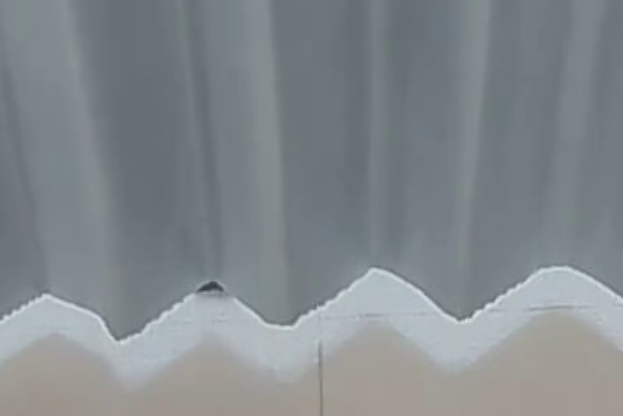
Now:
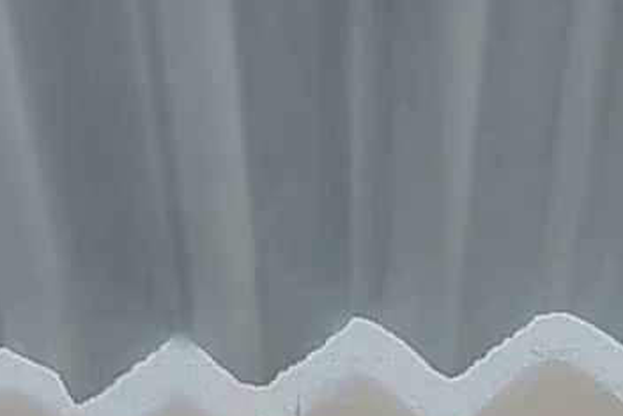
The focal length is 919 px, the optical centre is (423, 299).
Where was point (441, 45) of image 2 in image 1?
[460, 17]
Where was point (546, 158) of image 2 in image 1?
[554, 124]
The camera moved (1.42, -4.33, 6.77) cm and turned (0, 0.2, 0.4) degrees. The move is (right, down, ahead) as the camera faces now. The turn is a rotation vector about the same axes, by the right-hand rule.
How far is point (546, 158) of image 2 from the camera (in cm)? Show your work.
Match in image 1: (554, 124)
Lens distortion: small
With the camera's turn undone = (554, 124) rotated by (0, -0.2, -0.4) degrees = (550, 123)
Shift in y = 123 - 158 = -35 px
Pixels from centre = 123 - 299 = -176 px
Depth = (focal length · move down - pixels from centre · move ahead) / shift = (919 · (-4.33) - (-176) · 6.77) / (-35) = (-3979.27 - (-1191.52)) / (-35) = -2787.75 / (-35) = 79.7 cm
